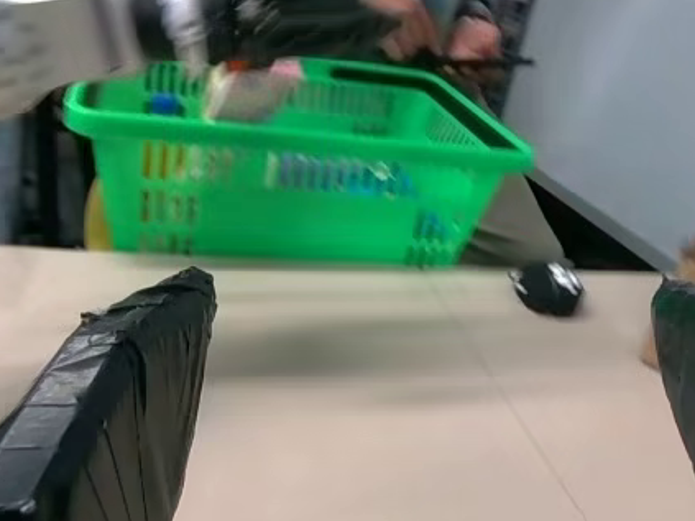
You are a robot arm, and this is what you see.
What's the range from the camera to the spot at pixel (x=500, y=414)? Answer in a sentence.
In camera coordinates, the spot at pixel (x=500, y=414) has a depth of 45.6 centimeters.

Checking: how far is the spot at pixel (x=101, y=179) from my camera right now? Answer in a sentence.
From the lens, the spot at pixel (x=101, y=179) is about 54.8 centimeters away.

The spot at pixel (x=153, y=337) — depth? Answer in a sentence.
The estimated depth of the spot at pixel (x=153, y=337) from the camera is 7.8 centimeters.

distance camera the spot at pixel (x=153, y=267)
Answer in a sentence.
Along the camera's viewing axis, the spot at pixel (x=153, y=267) is 55.7 centimeters out.

